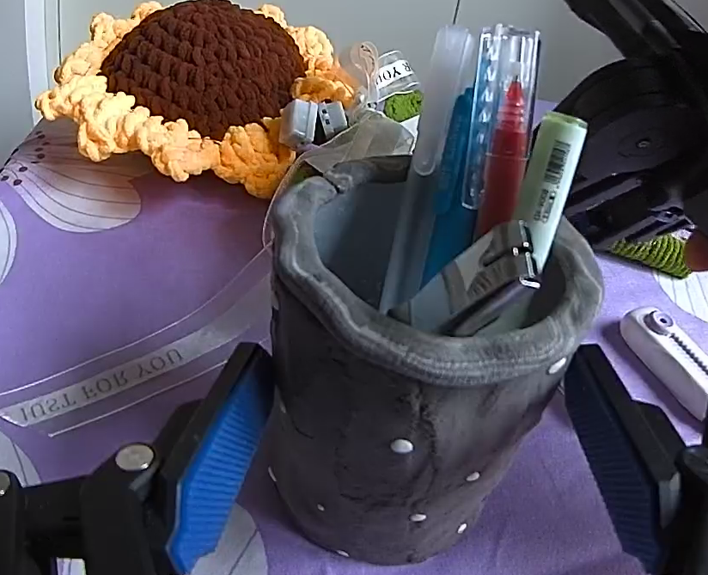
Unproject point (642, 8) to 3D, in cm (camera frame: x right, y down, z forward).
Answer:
(9.1, -8.8, 13.2)

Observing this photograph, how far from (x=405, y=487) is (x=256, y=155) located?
20.3 centimetres

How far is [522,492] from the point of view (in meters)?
0.169

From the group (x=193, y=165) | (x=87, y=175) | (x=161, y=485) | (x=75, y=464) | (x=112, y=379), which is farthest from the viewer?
(x=87, y=175)

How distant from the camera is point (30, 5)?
18.35 inches

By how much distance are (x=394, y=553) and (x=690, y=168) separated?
0.146m

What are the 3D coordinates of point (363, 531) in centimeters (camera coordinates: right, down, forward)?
(0.1, 6.4, 12.9)

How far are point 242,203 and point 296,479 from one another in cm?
18.3

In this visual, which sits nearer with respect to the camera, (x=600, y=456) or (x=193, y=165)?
(x=600, y=456)

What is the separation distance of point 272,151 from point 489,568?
22.2 centimetres

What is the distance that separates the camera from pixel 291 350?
0.102 meters

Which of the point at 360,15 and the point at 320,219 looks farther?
the point at 360,15

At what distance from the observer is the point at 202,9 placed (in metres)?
0.274

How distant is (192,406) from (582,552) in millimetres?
136

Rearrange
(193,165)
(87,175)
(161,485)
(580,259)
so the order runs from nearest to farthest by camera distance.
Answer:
(161,485)
(580,259)
(193,165)
(87,175)

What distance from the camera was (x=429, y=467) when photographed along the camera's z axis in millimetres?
104

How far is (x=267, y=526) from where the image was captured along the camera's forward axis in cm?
15.0

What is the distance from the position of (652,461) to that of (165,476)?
77 mm

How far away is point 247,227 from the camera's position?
0.267m

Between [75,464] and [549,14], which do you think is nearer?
[75,464]

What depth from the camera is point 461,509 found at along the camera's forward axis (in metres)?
0.125

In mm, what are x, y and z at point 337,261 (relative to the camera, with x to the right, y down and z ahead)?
(-4, -6, 124)

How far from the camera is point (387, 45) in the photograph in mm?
631
